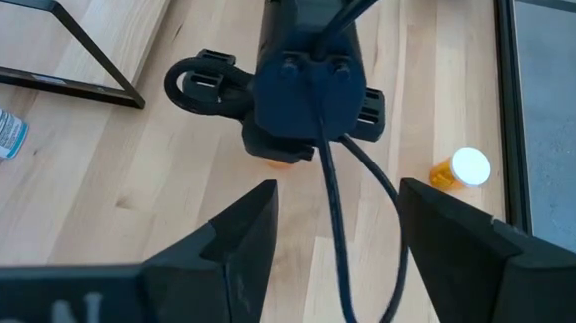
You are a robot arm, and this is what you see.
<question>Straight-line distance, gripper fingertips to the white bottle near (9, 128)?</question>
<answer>0.434 m</answer>
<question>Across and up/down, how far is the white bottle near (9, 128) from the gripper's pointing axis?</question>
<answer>0.354 m left and 0.057 m down</answer>
